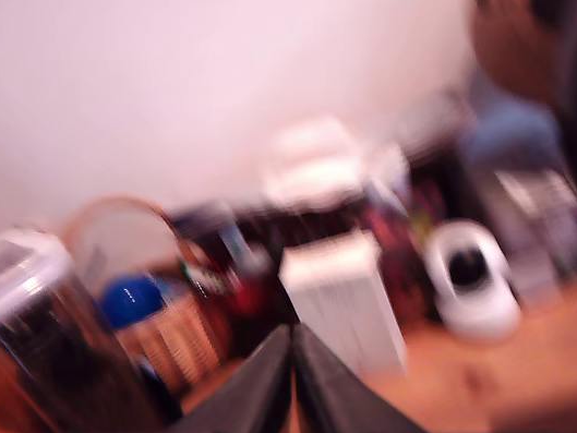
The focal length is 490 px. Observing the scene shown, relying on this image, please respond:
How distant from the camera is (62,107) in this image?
0.626 metres

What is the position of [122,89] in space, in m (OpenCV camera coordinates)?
(-0.209, -0.159, 0.619)

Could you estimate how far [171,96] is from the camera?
2.045 ft

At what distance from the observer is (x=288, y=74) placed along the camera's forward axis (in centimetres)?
61.5

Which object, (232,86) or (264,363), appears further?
(232,86)

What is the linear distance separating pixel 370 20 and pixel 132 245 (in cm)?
44.0

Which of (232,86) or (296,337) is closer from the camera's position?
(296,337)

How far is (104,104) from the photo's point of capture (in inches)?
24.63

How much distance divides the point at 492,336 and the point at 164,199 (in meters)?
0.449

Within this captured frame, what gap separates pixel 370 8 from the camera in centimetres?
58.5

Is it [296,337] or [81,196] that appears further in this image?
[81,196]

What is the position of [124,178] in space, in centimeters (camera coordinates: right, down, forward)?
(-22.4, -5.2, 66.9)

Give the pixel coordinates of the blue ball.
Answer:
[133,296]

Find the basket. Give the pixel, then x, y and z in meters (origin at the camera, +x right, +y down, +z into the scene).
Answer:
(173, 334), at (-0.125, 0.129, 0.532)

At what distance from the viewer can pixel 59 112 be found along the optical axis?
62.9 cm

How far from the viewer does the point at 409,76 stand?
2.032 feet

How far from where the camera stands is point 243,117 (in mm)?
636

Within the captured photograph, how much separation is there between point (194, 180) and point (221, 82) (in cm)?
13.8

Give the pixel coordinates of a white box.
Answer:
[346, 302]

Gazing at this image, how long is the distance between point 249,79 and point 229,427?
0.576 meters
